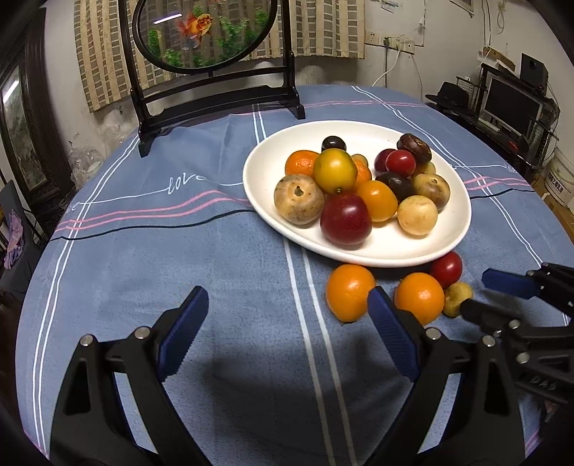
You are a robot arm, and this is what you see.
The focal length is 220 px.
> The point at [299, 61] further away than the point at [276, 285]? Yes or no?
Yes.
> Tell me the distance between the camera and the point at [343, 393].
10.8 cm.
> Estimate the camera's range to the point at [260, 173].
23.5 cm.
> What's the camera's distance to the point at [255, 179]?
22.1 cm.
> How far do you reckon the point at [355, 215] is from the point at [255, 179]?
11.3 cm.
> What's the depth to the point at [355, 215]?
15.7 cm.
